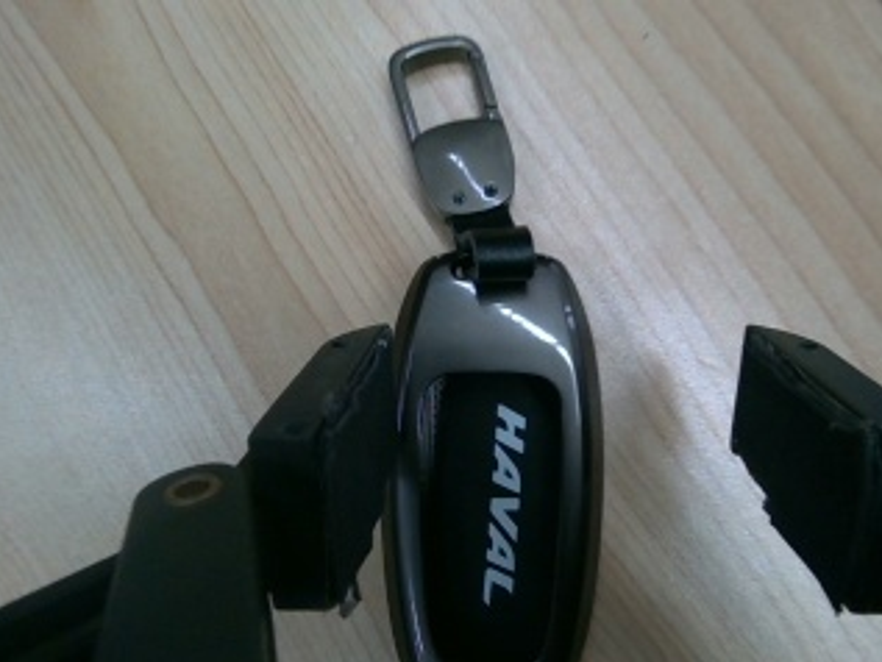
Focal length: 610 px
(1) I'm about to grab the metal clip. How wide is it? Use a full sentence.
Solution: A gripper closing on the metal clip needs an opening of about 2.0 cm.
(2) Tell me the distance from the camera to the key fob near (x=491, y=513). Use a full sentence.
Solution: Seen from the camera, the key fob near (x=491, y=513) lies at a depth of 11.5 cm.
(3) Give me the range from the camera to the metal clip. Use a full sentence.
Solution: From where the picture was taken, the metal clip is about 12.8 cm away.
